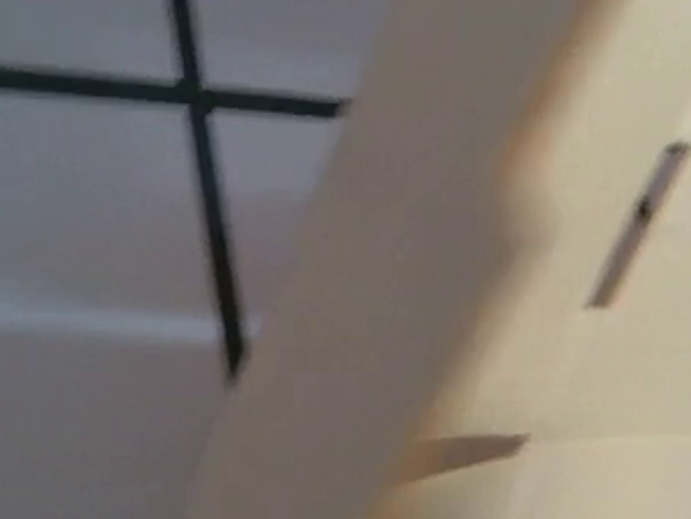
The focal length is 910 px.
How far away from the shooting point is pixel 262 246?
0.14 metres

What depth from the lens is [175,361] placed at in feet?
0.41

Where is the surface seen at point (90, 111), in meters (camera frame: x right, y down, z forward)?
(-0.035, -0.020, 0.130)

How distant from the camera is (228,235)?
0.14 metres

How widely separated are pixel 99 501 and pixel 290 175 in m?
0.06

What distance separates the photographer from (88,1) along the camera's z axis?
0.14 meters

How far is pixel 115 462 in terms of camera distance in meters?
0.12

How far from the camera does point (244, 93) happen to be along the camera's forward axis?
14.5 centimetres

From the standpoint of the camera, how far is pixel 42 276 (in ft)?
0.39

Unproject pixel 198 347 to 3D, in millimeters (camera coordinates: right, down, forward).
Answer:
(-20, 12, 128)

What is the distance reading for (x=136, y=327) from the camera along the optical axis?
0.12 m

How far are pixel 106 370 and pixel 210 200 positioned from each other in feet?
0.10

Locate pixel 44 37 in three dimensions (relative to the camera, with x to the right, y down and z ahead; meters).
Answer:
(-0.041, -0.030, 0.130)

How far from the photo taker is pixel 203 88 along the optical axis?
0.463 feet
